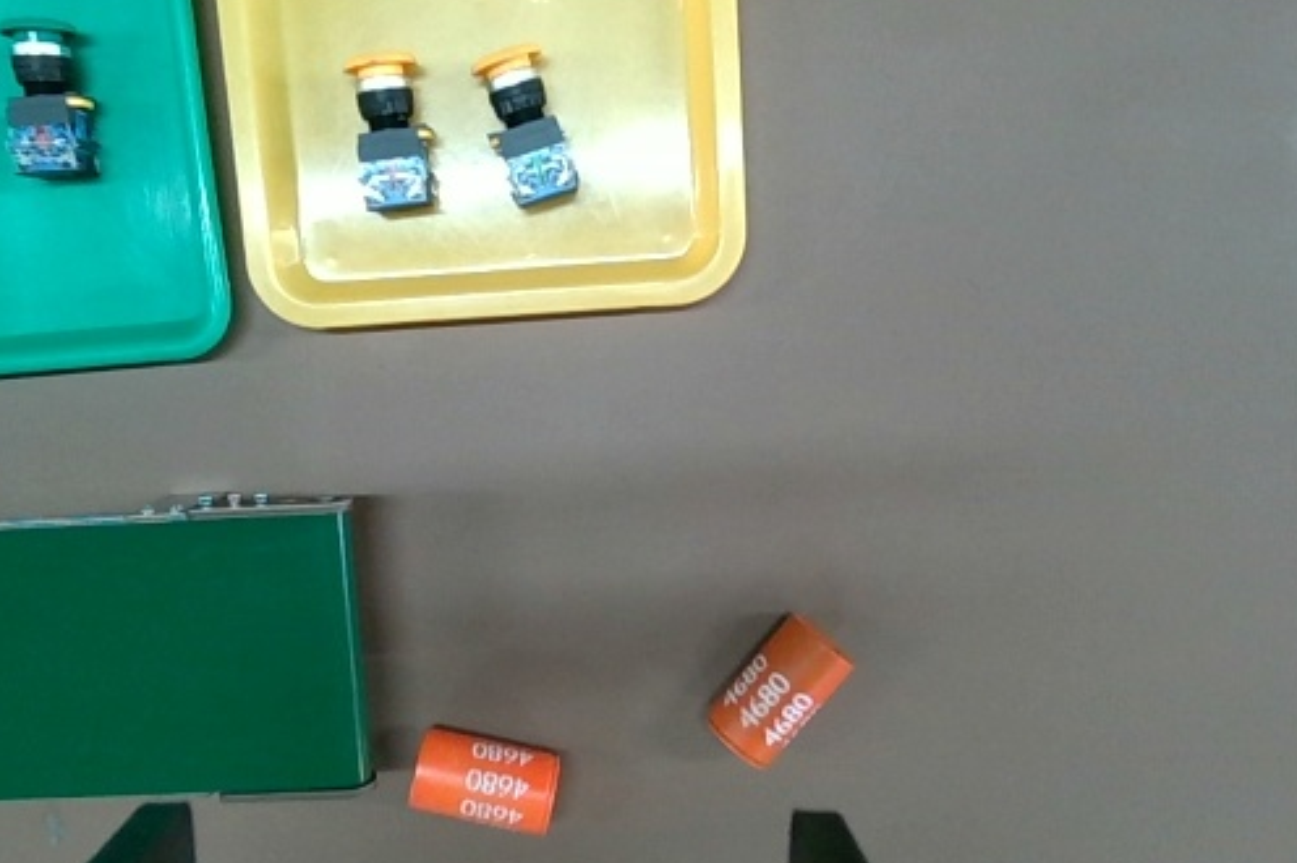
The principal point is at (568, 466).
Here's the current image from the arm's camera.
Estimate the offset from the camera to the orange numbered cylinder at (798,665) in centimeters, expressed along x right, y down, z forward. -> (12.7, 11.0, 56.1)
